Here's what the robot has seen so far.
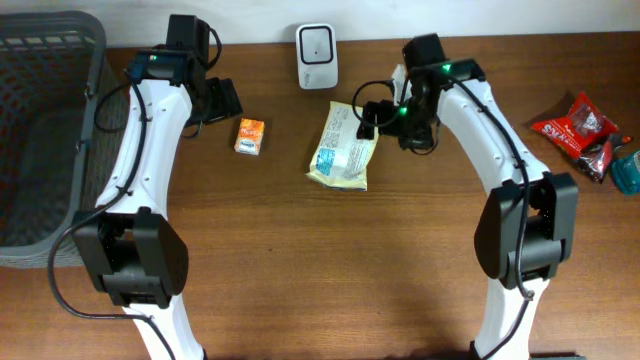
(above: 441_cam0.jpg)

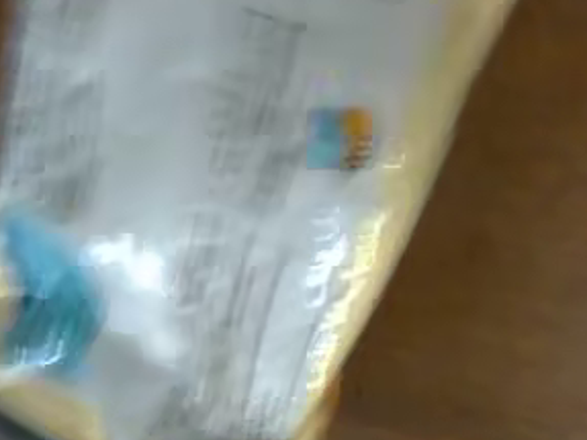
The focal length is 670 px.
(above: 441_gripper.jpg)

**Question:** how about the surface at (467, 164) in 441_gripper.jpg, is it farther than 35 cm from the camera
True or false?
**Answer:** False.

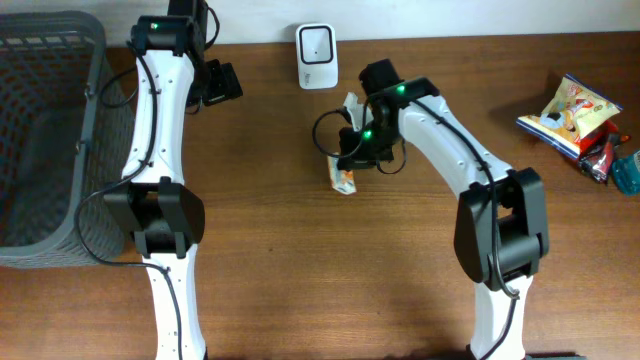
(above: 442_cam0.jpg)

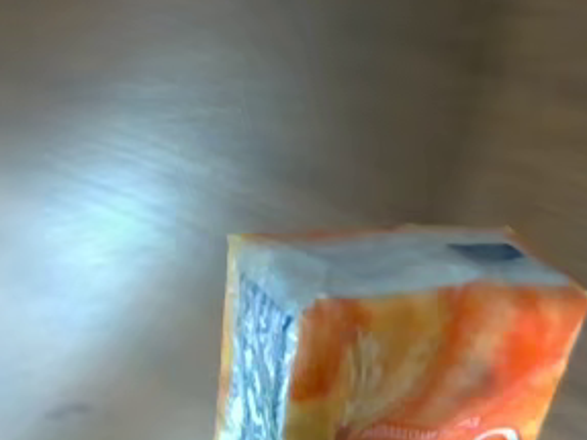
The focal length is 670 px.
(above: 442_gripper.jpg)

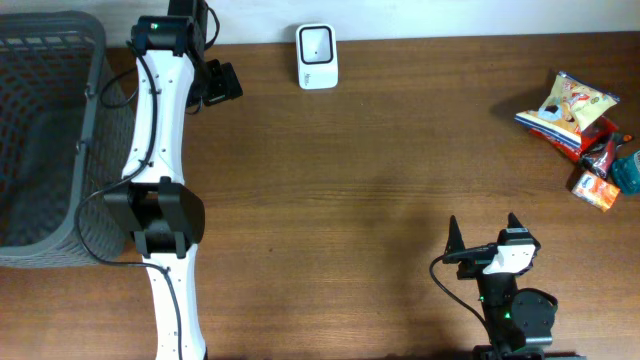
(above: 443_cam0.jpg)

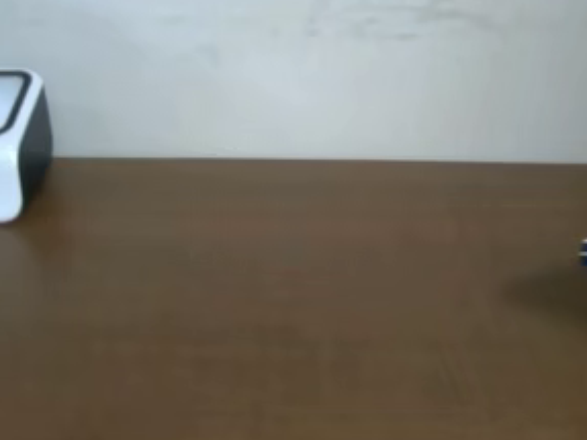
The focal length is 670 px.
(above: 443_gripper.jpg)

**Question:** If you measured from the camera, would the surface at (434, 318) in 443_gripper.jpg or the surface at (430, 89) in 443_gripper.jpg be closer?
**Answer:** Depth-wise, of the surface at (434, 318) in 443_gripper.jpg and the surface at (430, 89) in 443_gripper.jpg, the nearer is the surface at (434, 318) in 443_gripper.jpg.

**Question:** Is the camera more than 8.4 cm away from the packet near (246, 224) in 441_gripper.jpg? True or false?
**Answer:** True.

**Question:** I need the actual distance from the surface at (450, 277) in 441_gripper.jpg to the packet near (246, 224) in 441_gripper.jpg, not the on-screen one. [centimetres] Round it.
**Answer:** The 3D distance between the surface at (450, 277) in 441_gripper.jpg and the packet near (246, 224) in 441_gripper.jpg comes to 6 cm.

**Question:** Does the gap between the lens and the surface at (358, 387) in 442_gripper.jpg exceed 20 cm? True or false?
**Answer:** False.

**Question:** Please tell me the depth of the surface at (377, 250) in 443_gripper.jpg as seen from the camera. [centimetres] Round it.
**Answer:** The depth of the surface at (377, 250) in 443_gripper.jpg is 48 cm.

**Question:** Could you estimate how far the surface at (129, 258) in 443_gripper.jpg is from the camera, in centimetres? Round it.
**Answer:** Relative to the camera, the surface at (129, 258) in 443_gripper.jpg sits at a depth of 47 cm.

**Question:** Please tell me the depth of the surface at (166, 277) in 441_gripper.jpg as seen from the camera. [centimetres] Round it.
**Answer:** In camera coordinates, the surface at (166, 277) in 441_gripper.jpg has a depth of 18 cm.

